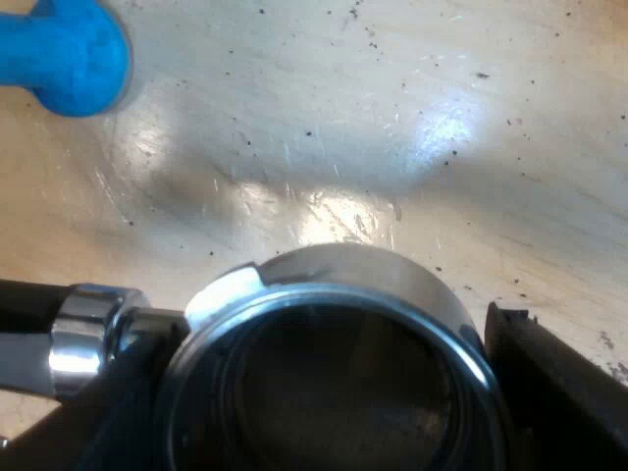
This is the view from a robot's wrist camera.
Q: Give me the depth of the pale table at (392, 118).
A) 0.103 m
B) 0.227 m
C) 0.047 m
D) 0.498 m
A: B) 0.227 m
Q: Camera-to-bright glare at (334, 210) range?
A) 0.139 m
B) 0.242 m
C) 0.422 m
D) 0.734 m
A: B) 0.242 m
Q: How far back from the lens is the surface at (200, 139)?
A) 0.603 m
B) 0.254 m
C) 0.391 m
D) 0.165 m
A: B) 0.254 m
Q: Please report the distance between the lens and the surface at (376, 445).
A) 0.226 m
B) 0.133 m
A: B) 0.133 m
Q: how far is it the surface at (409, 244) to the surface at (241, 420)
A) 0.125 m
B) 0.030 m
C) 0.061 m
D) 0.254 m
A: A) 0.125 m
